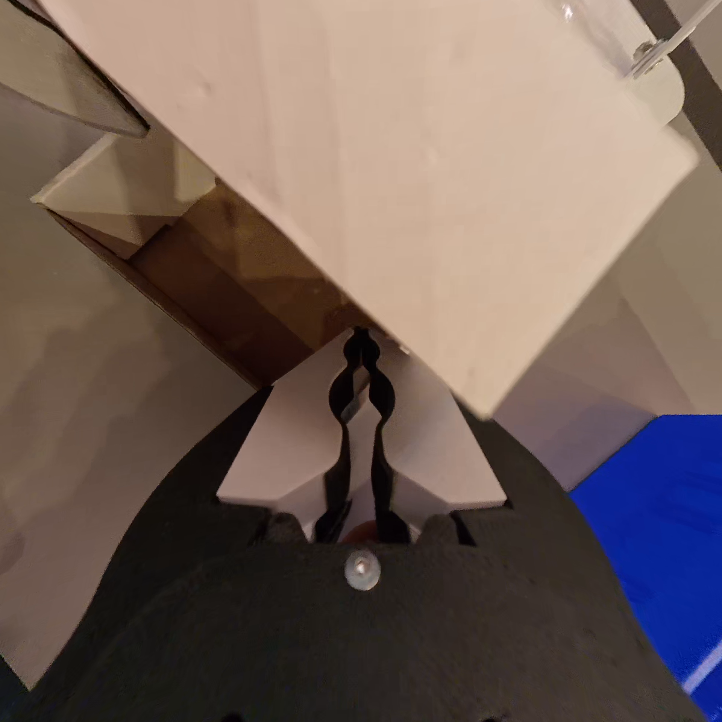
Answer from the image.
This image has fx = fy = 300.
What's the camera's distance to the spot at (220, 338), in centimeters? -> About 18 cm
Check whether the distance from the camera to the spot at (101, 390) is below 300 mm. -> Yep
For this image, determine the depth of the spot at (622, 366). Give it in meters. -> About 0.22 m
